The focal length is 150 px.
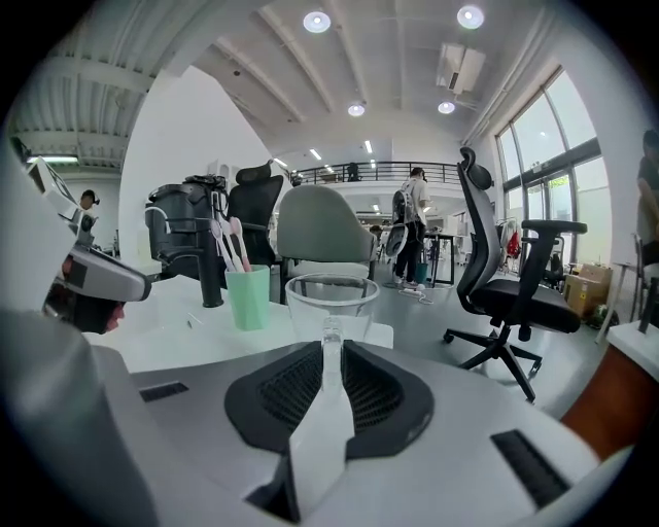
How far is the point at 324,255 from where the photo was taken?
0.60 metres

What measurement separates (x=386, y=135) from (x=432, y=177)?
2118 mm

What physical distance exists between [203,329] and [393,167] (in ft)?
19.89

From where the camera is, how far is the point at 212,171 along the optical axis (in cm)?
180.7

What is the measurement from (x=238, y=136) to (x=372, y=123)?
429.9cm

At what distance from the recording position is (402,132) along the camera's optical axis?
4.01 m

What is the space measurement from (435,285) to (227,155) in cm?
389.8

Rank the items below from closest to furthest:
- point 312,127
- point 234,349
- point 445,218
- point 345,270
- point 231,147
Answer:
point 234,349 → point 345,270 → point 445,218 → point 231,147 → point 312,127

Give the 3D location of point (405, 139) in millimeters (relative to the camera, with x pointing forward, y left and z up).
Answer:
(4125, -2471, 4198)

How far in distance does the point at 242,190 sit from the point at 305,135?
5.59m

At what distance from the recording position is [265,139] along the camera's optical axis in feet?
16.14

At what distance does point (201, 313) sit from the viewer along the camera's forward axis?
0.25 meters

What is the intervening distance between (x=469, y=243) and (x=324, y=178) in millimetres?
5284

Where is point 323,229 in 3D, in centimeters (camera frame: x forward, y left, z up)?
(56.1, 2.9, 12.8)

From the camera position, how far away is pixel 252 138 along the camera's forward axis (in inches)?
99.60

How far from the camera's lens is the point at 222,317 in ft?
0.80

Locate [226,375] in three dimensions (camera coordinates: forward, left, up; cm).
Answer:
(5.3, 4.7, -5.0)

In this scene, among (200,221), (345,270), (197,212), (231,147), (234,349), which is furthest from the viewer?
(231,147)

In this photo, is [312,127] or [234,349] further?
[312,127]

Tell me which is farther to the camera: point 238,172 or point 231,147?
point 231,147

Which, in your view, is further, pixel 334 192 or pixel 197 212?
pixel 197 212

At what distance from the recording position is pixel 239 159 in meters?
2.26

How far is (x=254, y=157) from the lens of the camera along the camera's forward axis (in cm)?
265.7
